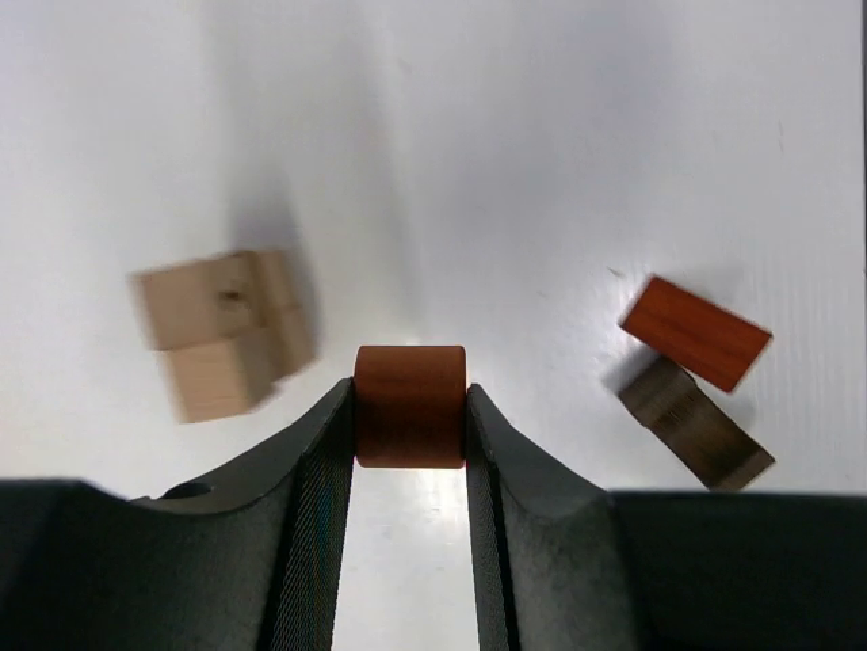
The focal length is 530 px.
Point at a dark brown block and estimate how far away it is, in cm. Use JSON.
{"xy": [711, 342], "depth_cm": 22.2}
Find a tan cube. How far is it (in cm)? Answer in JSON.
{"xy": [224, 376], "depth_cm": 20.0}
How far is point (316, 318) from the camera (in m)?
0.27
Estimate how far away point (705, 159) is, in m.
0.24
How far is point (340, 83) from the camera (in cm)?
24.8
